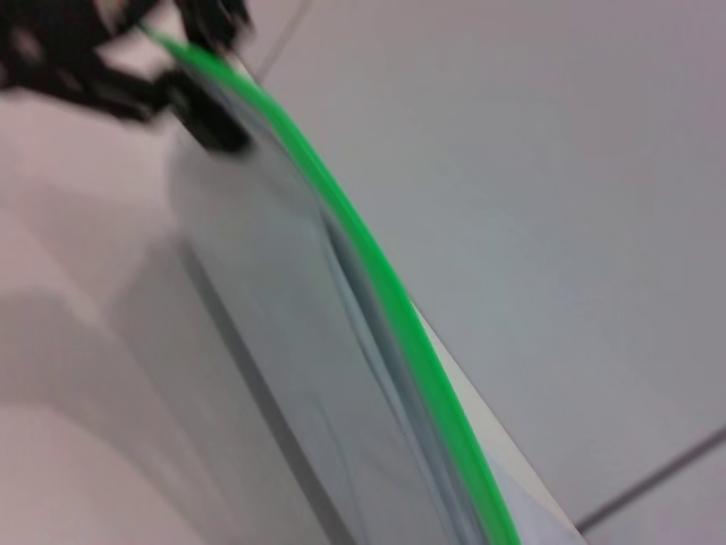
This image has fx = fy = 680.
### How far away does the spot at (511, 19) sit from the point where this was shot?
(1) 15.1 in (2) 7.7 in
1

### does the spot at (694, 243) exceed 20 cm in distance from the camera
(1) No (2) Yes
2

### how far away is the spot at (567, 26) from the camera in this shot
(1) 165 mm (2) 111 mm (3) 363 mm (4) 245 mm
3

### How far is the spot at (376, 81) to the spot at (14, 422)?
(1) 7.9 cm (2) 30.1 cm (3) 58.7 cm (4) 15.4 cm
2

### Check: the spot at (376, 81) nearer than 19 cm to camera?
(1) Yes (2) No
2

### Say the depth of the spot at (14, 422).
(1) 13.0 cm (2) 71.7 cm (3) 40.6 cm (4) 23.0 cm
4

